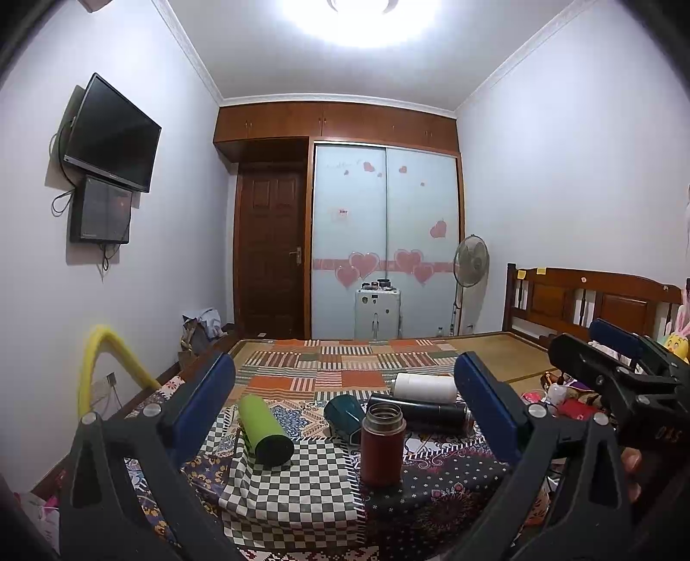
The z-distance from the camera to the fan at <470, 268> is 2012 millimeters.
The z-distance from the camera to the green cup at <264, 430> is 357 millimeters.
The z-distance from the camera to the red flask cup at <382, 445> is 291 millimeters.
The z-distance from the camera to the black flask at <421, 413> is 432 millimeters.
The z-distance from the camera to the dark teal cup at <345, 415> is 425 millimeters.
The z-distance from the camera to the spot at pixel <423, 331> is 2565 millimeters.
